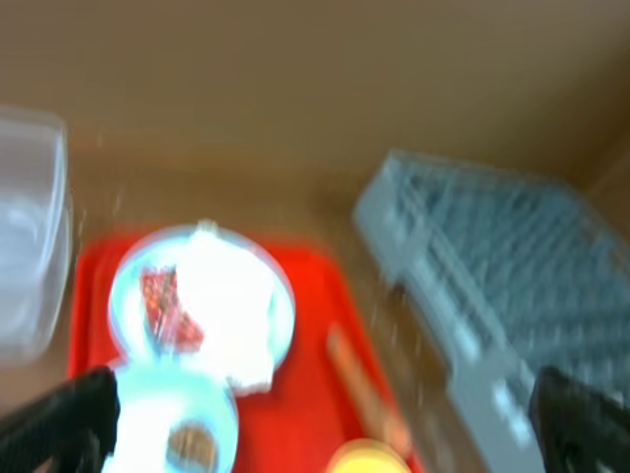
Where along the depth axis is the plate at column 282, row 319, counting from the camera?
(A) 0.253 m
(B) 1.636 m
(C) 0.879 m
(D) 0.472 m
D
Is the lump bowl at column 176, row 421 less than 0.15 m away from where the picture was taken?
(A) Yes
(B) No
B
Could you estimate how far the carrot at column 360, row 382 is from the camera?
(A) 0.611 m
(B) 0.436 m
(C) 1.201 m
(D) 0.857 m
B
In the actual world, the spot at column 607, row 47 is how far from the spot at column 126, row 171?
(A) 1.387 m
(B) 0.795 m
B
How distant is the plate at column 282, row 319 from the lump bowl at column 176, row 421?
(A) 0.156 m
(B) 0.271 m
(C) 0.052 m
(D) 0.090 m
A
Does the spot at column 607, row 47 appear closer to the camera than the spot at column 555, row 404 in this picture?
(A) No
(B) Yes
A
